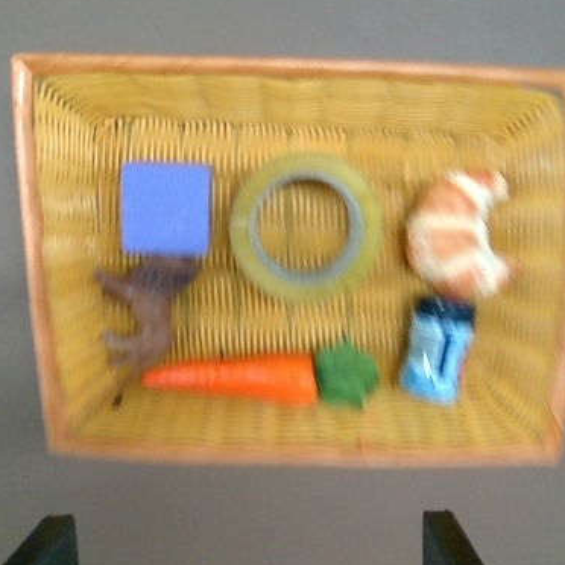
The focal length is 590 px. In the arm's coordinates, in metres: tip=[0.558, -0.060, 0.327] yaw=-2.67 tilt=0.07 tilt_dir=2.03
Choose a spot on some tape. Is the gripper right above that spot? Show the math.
Tape: at (284, 283)
Going straight down, the gripper lands at: (273, 307)
Offset right in the image ≈ 0.009 m
Offset up in the image ≈ 0.022 m
Image right, in the arm's axes = (cos(yaw), sin(yaw)) = (cos(-2.67), sin(-2.67)) = (-0.891, -0.454)
Image up, in the arm's axes = (-sin(yaw), cos(yaw)) = (0.454, -0.891)
Move = offset right * image right + offset up * image up = 0.009 * (-0.891, -0.454) + 0.022 * (0.454, -0.891) = (0.002, -0.024) m
Goal = tip + move = (0.558, -0.060) + (0.002, -0.024) = (0.560, -0.084) m
Length of the move = sqrt(0.002^2 + (-0.024)^2) = 0.024 m
Lined up (within 0.02 m)? 0.024 >= 0.02, so no
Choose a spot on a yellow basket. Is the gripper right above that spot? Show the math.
Yellow basket: at (406, 122)
Going straight down, the gripper lands at: (273, 307)
Offset right in the image ≈ 0.103 m
Offset up in the image ≈ 0.145 m
Image right, in the arm's axes = (cos(yaw), sin(yaw)) = (cos(-2.67), sin(-2.67)) = (-0.891, -0.454)
Image up, in the arm's axes = (-sin(yaw), cos(yaw)) = (0.454, -0.891)
Move = offset right * image right + offset up * image up = 0.103 * (-0.891, -0.454) + 0.145 * (0.454, -0.891) = (-0.026, -0.176) m
Goal = tip + move = (0.558, -0.060) + (-0.026, -0.176) = (0.532, -0.236) m
Length of the move = sqrt((-0.026)^2 + (-0.176)^2) = 0.178 m
Lined up (within 0.02 m)? 0.178 >= 0.02, so no
